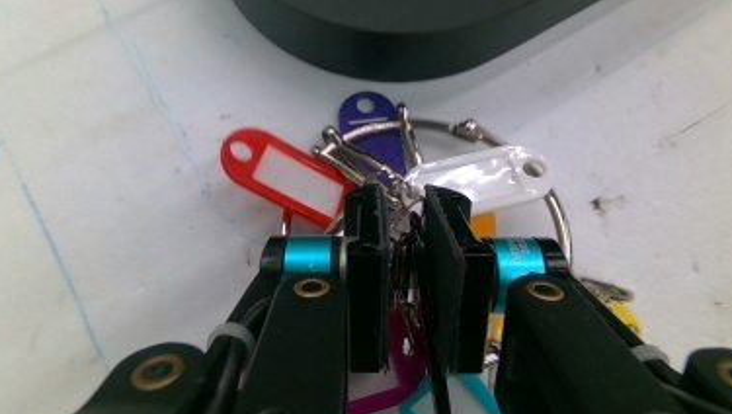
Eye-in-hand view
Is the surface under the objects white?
Yes, the surface is white, with some marks on it.
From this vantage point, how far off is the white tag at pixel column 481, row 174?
4.9 inches
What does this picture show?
A robotic gripper with black jaws is closed over a metal ring of colorful key tags on a scuffed white surface, with a dark rounded object behind.
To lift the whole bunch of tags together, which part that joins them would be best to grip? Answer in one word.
Ring
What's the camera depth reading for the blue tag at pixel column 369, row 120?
6.3 inches
